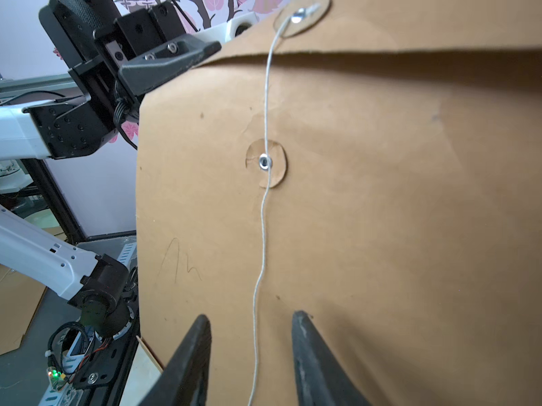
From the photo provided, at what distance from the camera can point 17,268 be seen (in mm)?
303

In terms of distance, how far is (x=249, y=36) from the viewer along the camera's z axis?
0.349ft

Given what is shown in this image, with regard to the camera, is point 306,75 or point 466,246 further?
point 306,75

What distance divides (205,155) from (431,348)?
0.416ft

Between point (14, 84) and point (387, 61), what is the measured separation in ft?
2.451

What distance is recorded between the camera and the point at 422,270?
0.253 ft

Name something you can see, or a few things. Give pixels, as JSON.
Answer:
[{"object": "string", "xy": [263, 231]}]

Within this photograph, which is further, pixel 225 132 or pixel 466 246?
pixel 225 132

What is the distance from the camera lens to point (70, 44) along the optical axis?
189 mm

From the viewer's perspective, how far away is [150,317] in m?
0.220

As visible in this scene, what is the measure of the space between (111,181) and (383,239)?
0.747 metres

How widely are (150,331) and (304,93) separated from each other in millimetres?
251

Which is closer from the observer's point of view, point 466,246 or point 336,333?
point 466,246

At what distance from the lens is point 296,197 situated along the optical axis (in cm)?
10.2

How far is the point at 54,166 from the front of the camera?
0.577 m

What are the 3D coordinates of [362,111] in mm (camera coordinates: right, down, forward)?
(30, -29, 79)

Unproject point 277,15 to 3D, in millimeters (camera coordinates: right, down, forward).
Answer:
(3, -77, 99)

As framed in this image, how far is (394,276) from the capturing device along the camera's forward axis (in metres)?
0.082
